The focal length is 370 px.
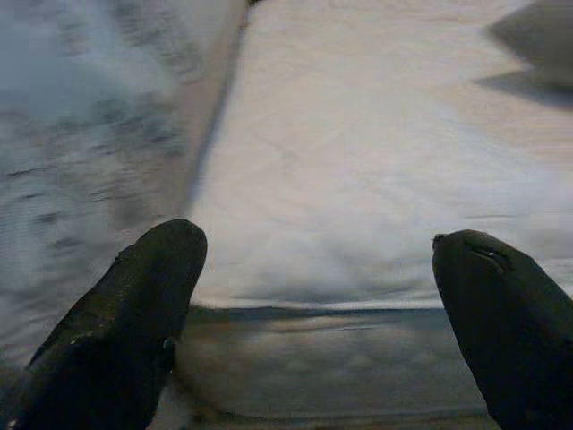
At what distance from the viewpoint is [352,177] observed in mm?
417

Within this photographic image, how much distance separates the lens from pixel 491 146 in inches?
17.15

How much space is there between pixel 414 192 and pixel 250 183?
185 millimetres

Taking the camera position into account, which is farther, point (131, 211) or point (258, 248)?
point (258, 248)

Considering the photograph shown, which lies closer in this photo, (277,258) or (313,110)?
(277,258)

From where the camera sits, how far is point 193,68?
1.591ft

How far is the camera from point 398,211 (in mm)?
378

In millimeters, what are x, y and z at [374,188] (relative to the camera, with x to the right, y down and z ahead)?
(91, -29, 400)

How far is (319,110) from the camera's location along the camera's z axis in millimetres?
563

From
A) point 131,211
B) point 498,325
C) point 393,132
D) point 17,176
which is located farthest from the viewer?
point 393,132

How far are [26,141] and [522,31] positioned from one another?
0.52 meters

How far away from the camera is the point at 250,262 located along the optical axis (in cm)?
35.0

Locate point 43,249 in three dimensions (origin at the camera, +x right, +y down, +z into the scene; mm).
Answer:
(-154, 21, 227)

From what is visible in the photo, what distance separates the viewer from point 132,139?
1.094 feet

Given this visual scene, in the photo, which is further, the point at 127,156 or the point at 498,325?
the point at 127,156

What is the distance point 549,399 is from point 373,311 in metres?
0.31

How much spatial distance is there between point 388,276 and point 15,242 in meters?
0.30

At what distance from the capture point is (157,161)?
13.93 inches

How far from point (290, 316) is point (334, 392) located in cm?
14.3

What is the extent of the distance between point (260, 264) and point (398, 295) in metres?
0.14

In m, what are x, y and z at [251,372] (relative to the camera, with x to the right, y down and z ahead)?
(-0.043, 0.171, 0.400)

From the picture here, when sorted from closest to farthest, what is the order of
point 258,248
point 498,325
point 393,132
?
point 498,325 → point 258,248 → point 393,132

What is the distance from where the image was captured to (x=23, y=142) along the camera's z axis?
236 mm
